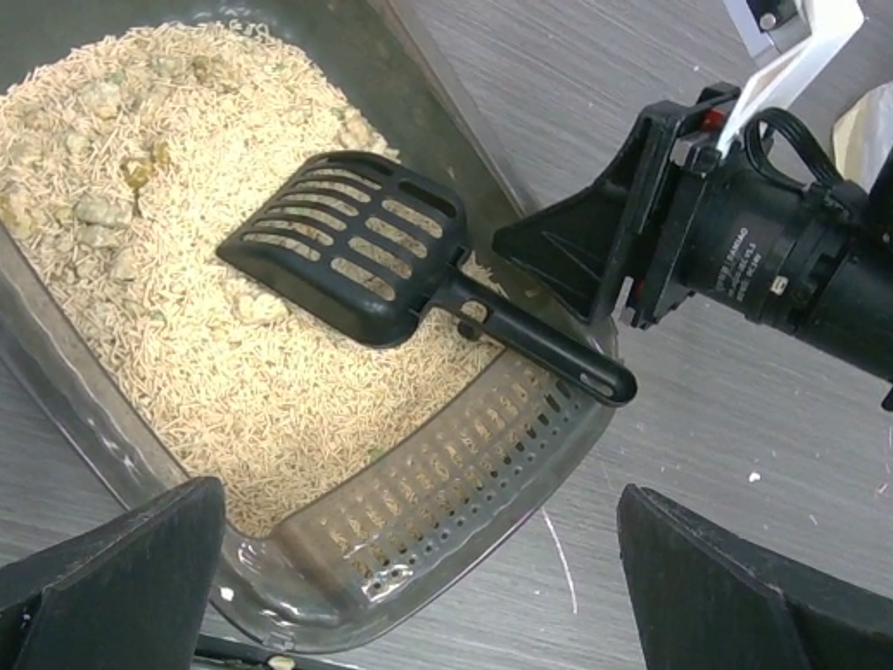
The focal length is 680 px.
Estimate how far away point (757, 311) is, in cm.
28.6
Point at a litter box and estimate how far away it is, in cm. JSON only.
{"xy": [377, 548], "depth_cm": 31.4}
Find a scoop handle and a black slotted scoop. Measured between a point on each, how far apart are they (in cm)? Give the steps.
Scoop handle: pixel (487, 311), depth ≈ 35.7 cm
Black slotted scoop: pixel (361, 242), depth ≈ 33.7 cm
Difference across the image ≈ 7.2 cm
Depth difference = 35.7 − 33.7 = 2.0 cm
Total distance = √(difference across the image² + depth difference²) = √(7.2² + 2.0²) = 7.5 cm
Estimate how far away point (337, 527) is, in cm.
31.0
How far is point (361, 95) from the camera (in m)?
0.404
